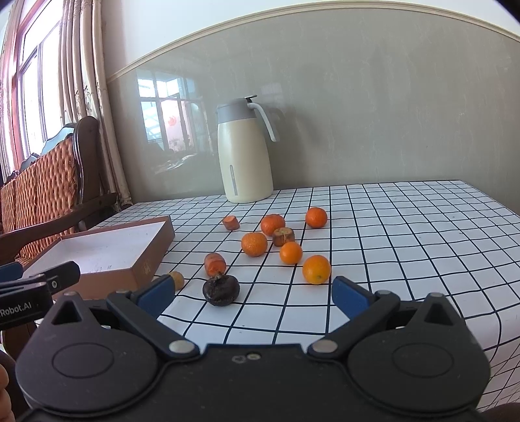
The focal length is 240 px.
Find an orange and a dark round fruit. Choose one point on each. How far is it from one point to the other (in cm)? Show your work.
Orange: pixel (317, 266), depth ~ 26.7 cm
Dark round fruit: pixel (221, 291), depth ~ 26.1 cm
Difference across the image ~ 11.2 cm
Depth difference = 26.7 - 26.1 = 0.6 cm
Straight-line distance = sqrt(difference across the image**2 + depth difference**2) = sqrt(11.2**2 + 0.6**2) = 11.2 cm
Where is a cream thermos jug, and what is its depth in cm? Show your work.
Position in the image: (242, 150)
Edges: (218, 153), (266, 146)
Size in the image = sqrt((266 - 218)**2 + (153 - 146)**2) = 49 px
Real size ~ 12.6 cm
Distance = focal length * real size / size in the image = 240 * 12.6 / 49 = 61.7 cm
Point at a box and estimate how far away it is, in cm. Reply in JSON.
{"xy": [123, 255], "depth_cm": 43.1}
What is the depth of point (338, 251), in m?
0.33
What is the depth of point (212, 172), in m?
0.78
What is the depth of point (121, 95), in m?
0.77
